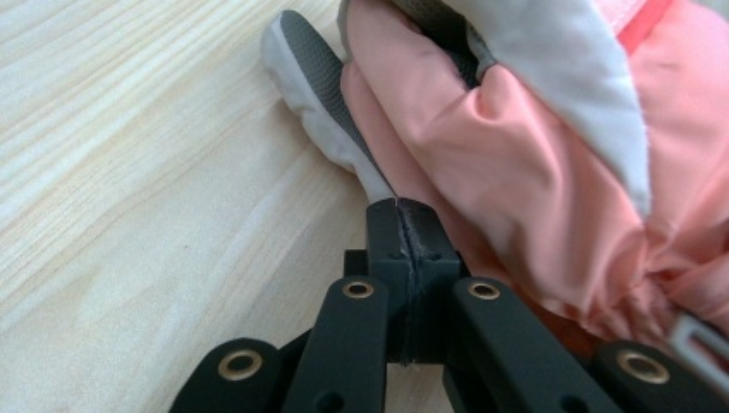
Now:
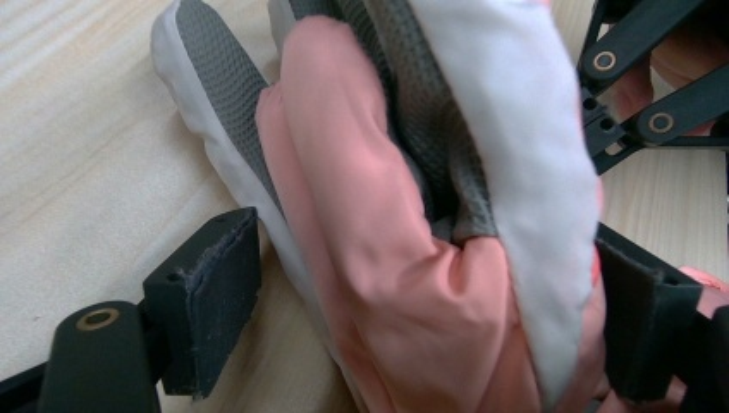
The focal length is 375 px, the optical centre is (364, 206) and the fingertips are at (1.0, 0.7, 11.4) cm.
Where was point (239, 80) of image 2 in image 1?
[327, 64]
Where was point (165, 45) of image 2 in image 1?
[272, 45]
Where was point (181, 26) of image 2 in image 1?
[284, 29]
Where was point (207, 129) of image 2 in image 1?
[305, 103]
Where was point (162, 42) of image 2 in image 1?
[270, 43]
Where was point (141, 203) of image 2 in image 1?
[255, 169]
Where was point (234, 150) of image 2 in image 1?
[328, 115]
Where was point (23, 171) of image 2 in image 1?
[176, 145]
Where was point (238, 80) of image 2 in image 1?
[326, 64]
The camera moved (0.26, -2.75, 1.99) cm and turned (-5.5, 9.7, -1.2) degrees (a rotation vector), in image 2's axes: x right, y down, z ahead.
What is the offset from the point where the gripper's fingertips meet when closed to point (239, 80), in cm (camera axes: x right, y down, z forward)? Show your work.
Same point in image 1: (327, 64)
Lens distortion: small
With the camera's turn undone = (327, 64) rotated by (5.5, -9.7, 1.2) degrees = (262, 14)
Parallax in y = 14 − 80 = -66 px
Pixels from centre = 14 − 206 = -192 px
Depth = (focal length × move down − pixels from centre × move ahead) / parallax = (375 × (-2.75) − (-192) × 1.99) / (-66) = (-1031.25 − (-382.08)) / (-66) = -649.17 / (-66) = 9.8 cm
Right of the camera = (x − centre x) × depth / focal length = (239 − 364) × 9.8 / 375 = -3.3 cm
Down from the camera = (y − centre y) × depth / focal length = (80 − 206) × 9.8 / 375 = -3.3 cm
From the fingertips = (right, down, depth) − fingertips = (-3.3, -3.3, 9.8) − (1.0, 0.7, 11.4) = (-4.3, -4.0, -1.6) cm
Is that point where the fingertips would close? no
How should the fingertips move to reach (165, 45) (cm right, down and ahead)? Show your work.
Same point in image 1: (272, 45)
Lens distortion: small
With the camera's turn undone = (272, 45) rotated by (5.5, -9.7, 1.2) degrees = (199, -14)
Parallax in y = -14 − 45 = -59 px
Pixels from centre = -14 − 206 = -220 px
Depth = (focal length × move down − pixels from centre × move ahead) / parallax = (375 × (-2.75) − (-220) × 1.99) / (-59) = (-1031.25 − (-437.8)) / (-59) = -593.45 / (-59) = 10.1 cm
Right of the camera = (x − centre x) × depth / focal length = (165 − 364) × 10.1 / 375 = -5.4 cm
Down from the camera = (y − centre y) × depth / focal length = (45 − 206) × 10.1 / 375 = -4.3 cm
From the fingertips = (right, down, depth) − fingertips = (-5.4, -4.3, 10.1) − (1.0, 0.7, 11.4) = (-6.4, -5.0, -1.3) cm
Is that point where the fingertips would close? no
